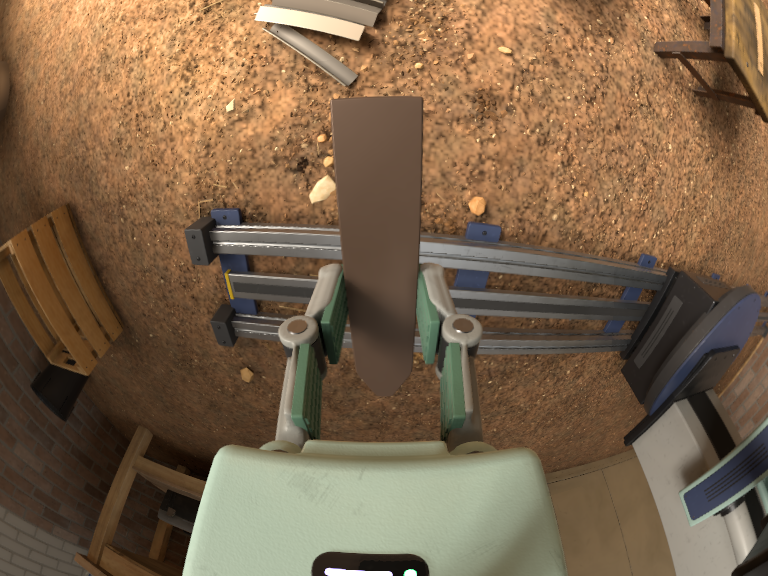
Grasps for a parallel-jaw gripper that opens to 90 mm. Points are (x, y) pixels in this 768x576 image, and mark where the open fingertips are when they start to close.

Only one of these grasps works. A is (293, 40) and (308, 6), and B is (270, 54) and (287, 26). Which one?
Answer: A

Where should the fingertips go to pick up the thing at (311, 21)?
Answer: [[304, 37], [315, 11]]

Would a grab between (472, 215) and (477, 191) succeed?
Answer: Yes

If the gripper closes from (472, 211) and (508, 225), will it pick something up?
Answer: No

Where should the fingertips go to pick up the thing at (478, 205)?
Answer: [[468, 191], [477, 217]]

